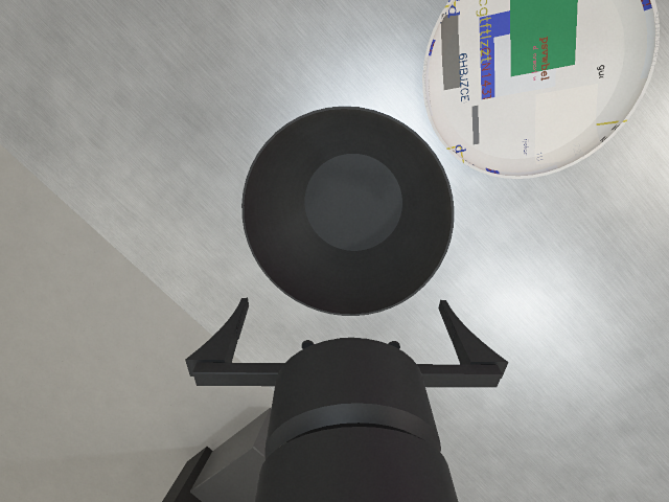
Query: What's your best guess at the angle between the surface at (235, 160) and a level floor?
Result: approximately 0 deg
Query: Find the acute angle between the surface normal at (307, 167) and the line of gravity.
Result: approximately 46 deg
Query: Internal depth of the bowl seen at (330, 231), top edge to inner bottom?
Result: approximately 55 mm
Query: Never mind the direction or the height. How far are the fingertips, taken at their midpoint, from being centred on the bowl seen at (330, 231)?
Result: approximately 36 mm
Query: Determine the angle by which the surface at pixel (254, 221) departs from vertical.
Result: approximately 11 deg
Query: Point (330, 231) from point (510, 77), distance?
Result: approximately 161 mm
